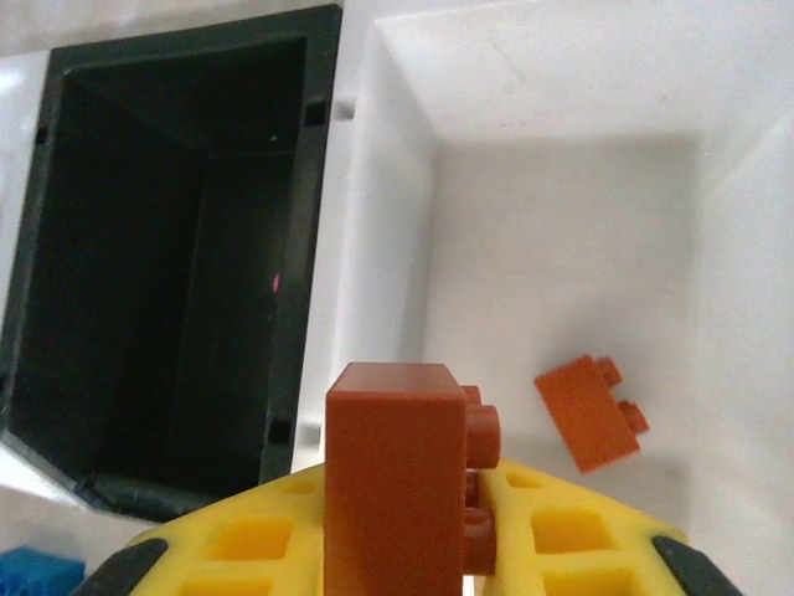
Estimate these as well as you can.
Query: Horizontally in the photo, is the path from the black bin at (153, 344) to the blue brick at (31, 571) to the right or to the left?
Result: Left.
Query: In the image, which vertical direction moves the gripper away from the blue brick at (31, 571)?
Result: Up.
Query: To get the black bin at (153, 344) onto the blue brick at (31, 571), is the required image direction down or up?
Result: Down.
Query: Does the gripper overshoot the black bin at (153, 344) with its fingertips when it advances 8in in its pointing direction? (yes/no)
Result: Yes.
